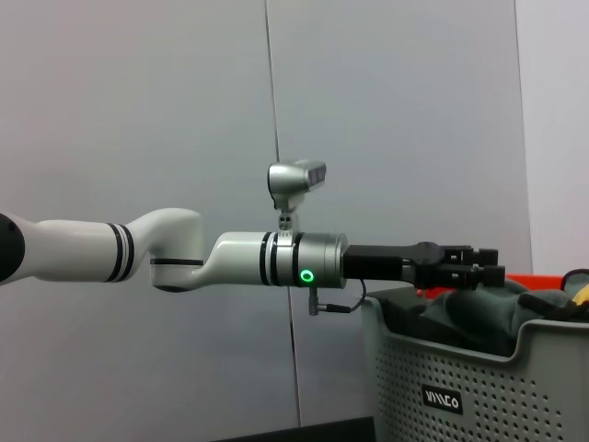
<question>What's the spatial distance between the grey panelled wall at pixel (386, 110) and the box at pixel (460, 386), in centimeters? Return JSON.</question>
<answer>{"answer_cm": 42.1}</answer>
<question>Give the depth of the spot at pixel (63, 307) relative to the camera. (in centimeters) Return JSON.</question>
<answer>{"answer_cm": 68.8}</answer>
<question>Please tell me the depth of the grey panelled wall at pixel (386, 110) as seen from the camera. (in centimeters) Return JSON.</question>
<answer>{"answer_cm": 80.8}</answer>
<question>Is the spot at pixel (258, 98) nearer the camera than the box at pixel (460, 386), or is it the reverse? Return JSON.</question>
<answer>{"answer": "box at pixel (460, 386)"}</answer>
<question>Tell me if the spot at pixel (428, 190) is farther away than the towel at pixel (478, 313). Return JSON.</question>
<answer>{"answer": true}</answer>
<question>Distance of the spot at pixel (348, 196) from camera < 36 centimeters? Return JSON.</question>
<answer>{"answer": false}</answer>
